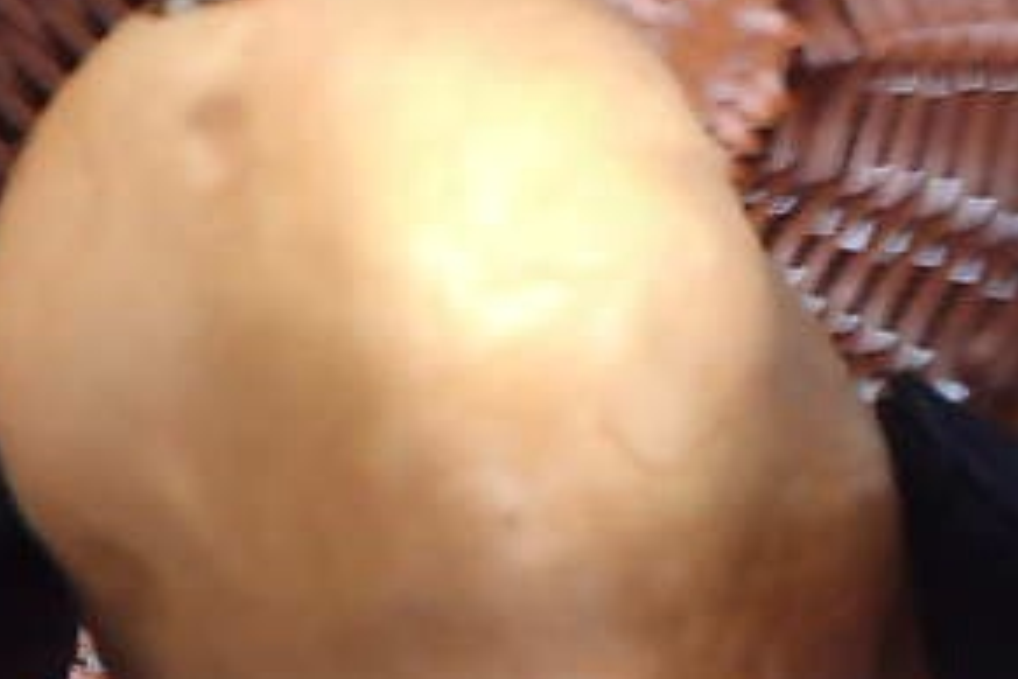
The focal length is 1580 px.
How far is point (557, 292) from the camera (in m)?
0.111
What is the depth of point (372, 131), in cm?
11.3
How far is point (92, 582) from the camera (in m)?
0.123
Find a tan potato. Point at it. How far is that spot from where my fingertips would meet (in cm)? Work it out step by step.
Where the fingertips would meet: at (490, 435), depth ≈ 13.3 cm
Tan potato: at (453, 477), depth ≈ 10.8 cm
Forward = object depth − fingertip depth = 10.8 − 13.3 = -2.5 cm
Right of the fingertips ≈ -0.3 cm
Down from the fingertips ≈ -0.2 cm
Straight-line distance = √(forward² + right² + down²) = √((-2.5)² + (-0.3)² + (-0.2)²) = 2.5 cm
